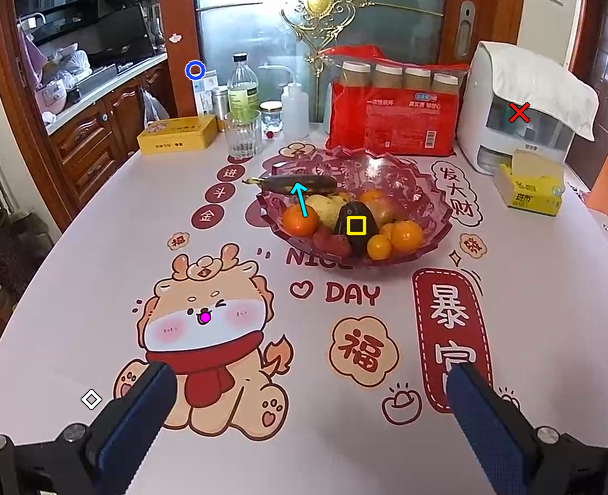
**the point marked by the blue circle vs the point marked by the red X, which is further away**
The point marked by the blue circle

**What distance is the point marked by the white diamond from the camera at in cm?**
29.5cm

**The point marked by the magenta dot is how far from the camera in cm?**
38.6cm

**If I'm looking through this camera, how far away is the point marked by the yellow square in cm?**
38.9cm

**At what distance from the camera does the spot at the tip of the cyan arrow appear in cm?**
43.3cm

